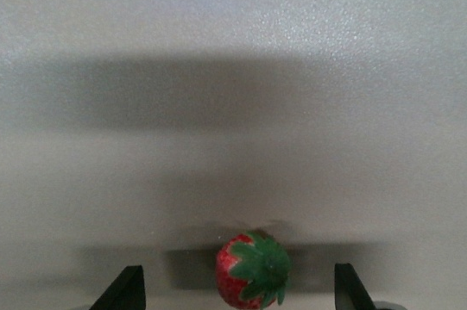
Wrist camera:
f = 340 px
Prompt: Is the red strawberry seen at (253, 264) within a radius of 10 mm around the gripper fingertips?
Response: no

